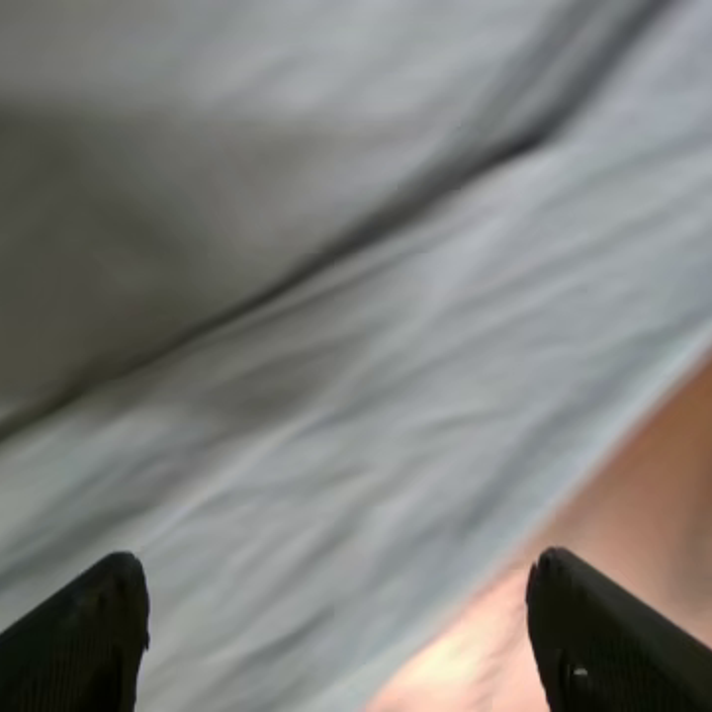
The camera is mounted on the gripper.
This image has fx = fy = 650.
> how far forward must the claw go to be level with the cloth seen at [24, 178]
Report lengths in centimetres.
11.9 cm
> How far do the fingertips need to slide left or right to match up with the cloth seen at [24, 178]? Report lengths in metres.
left: 0.091 m
